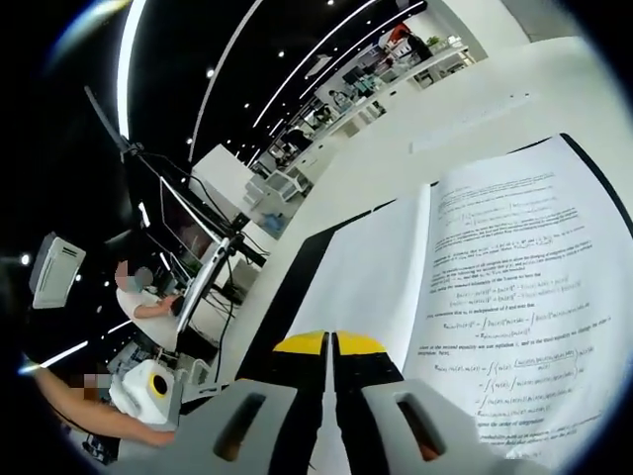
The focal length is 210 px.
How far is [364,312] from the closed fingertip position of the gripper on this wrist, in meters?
0.065

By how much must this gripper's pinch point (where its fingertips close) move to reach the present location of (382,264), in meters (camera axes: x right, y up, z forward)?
(0.054, 0.039, 0.080)

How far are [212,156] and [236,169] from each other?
0.679 m

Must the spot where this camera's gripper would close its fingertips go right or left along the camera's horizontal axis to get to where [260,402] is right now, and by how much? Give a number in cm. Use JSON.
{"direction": "left", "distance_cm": 2.5}

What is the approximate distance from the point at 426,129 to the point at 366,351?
0.440m

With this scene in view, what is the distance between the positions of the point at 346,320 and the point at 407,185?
20.4cm

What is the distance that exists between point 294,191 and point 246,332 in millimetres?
2925

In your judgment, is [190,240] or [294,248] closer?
[294,248]

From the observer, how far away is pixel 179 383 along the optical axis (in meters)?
0.165

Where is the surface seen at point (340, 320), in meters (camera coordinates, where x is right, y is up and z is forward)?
(0.016, -0.079, 0.200)

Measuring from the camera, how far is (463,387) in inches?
2.92

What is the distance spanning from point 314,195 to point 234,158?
4.464 metres

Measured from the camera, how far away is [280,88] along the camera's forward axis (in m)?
4.102

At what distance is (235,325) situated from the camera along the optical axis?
0.451 meters

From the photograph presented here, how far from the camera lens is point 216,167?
12.682 feet

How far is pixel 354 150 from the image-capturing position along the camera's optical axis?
27.33 inches

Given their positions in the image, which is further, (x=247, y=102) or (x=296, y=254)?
(x=247, y=102)

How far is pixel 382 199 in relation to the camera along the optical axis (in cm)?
30.9

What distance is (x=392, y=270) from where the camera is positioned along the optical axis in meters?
0.188

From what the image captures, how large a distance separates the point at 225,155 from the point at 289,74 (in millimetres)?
2542

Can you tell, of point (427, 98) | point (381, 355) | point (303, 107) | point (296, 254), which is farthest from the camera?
point (303, 107)

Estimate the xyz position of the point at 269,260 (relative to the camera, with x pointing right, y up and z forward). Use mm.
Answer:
(-155, -52, 570)

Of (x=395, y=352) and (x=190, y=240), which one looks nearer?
(x=395, y=352)

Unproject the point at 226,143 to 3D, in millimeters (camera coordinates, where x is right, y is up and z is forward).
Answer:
(-2444, 2424, 4349)

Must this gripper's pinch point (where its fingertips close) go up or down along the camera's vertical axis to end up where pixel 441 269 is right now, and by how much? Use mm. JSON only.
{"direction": "up", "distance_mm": 41}

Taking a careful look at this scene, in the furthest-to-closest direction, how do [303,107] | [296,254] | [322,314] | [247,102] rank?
[303,107] → [247,102] → [296,254] → [322,314]

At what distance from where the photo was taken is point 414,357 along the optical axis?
11.2 centimetres
